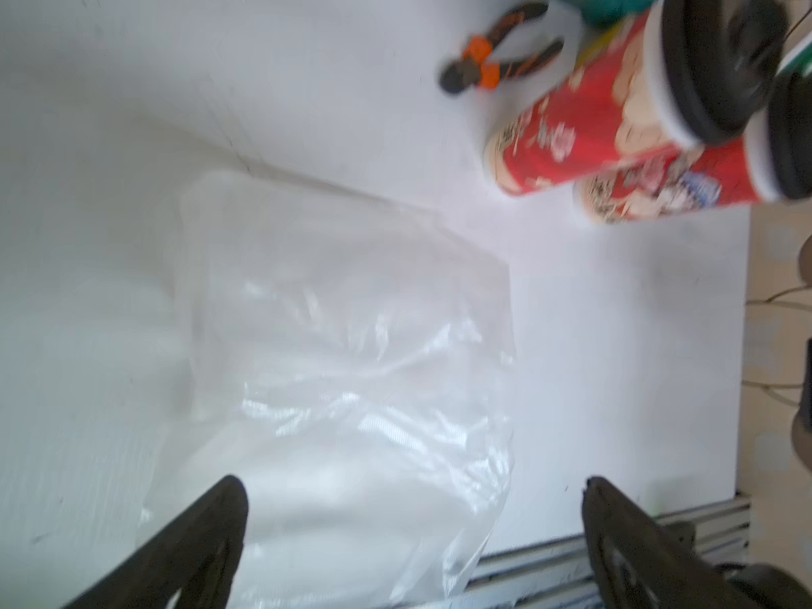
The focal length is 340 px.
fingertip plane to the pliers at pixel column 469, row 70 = 29.3 cm
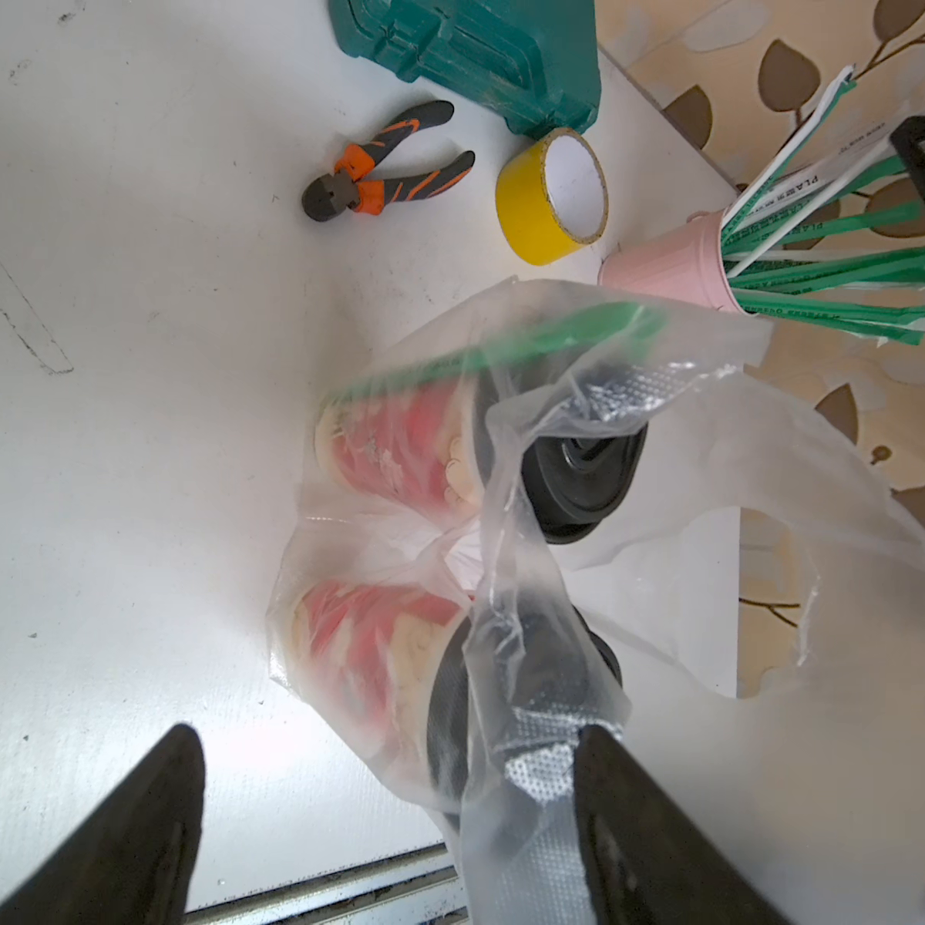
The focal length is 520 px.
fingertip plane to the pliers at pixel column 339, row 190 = 31.4 cm
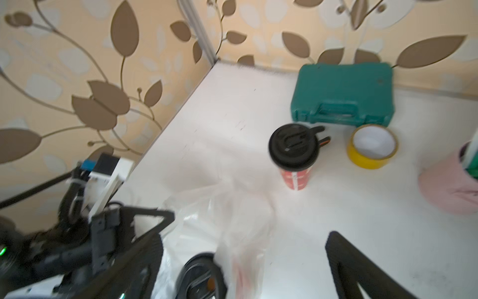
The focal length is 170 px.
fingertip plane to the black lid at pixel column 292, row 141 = 19.8 cm
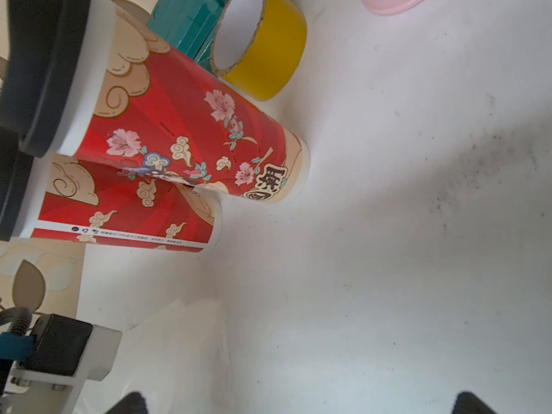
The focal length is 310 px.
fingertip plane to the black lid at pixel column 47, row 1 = 9.6 cm
